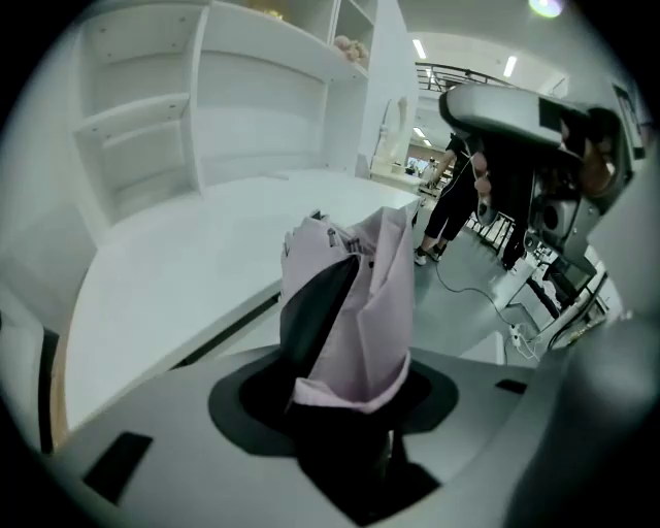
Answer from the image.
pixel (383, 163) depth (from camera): 126 cm
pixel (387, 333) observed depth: 8 cm
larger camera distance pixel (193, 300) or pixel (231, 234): pixel (231, 234)
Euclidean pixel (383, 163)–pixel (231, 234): 152 cm
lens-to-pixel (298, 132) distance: 61 cm
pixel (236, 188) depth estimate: 41 cm
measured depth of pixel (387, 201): 44 cm
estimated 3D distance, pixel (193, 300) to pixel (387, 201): 50 cm
